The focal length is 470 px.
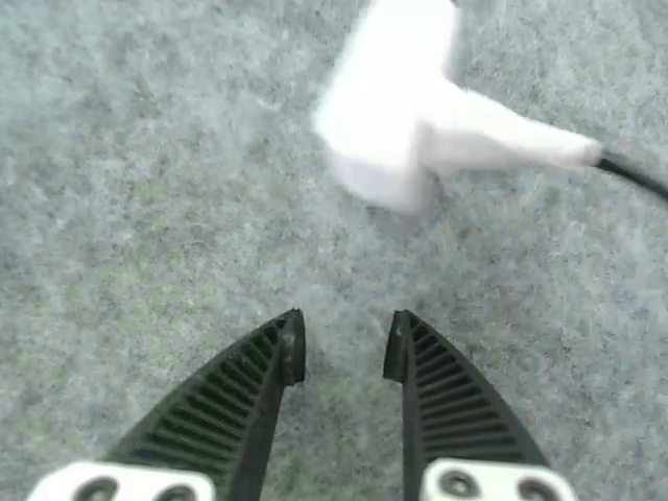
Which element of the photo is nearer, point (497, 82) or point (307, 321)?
point (307, 321)

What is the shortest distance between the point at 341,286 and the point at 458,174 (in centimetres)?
5.1

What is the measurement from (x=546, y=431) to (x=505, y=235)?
2.54 inches

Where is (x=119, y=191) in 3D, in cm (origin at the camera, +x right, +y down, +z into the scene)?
(-5.5, -1.5, 11.5)

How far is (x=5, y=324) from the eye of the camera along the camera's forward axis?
107 mm

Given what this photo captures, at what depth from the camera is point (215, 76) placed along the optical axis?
0.124m

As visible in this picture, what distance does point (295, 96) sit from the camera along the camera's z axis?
0.131 m

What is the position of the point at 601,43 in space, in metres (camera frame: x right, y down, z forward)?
(0.090, -0.073, 0.165)

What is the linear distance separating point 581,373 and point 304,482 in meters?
0.097

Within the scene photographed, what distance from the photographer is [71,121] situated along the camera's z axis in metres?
0.113

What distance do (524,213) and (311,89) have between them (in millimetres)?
78

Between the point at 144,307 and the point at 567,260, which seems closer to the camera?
the point at 144,307

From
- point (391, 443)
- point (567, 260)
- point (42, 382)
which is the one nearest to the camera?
point (42, 382)

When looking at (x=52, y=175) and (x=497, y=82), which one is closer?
(x=52, y=175)

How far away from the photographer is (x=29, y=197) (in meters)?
0.109

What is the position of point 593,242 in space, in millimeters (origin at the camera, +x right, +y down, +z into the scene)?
(84, -3, 160)

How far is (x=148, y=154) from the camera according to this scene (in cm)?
11.8

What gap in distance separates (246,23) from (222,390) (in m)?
0.095

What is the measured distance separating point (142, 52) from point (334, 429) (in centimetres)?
11.0

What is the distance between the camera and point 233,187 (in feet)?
0.408

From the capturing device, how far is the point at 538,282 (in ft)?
0.502

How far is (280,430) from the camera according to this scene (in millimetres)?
125

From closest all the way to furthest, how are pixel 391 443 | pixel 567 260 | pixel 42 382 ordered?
pixel 42 382 < pixel 391 443 < pixel 567 260
